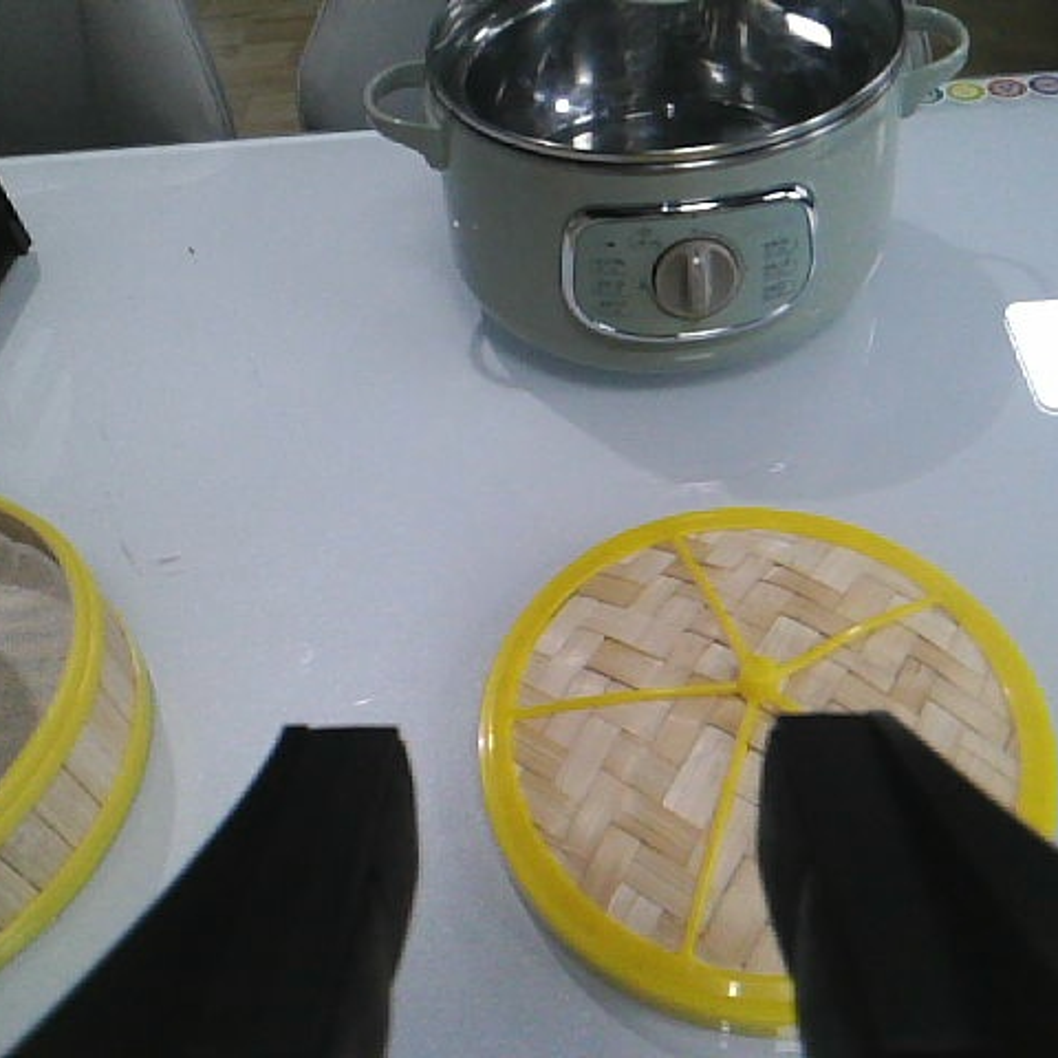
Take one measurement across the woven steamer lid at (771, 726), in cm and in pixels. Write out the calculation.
Real size ≈ 22.0 cm
Edges: (534, 906), (958, 586)
Size in the image = √((958 - 534)² + (906 - 586)²) = 531 px
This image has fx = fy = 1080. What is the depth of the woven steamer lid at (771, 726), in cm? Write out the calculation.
Distance = focal length · real size / size in the image = 1080 · 22.0 / 531 = 44.7 cm
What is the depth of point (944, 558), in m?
0.499
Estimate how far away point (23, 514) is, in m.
0.469
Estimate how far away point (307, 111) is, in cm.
84.2
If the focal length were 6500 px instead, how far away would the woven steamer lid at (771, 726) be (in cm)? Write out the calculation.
Distance = focal length · real size / size in the image = 6500 · 22.0 / 531 = 269.3 cm
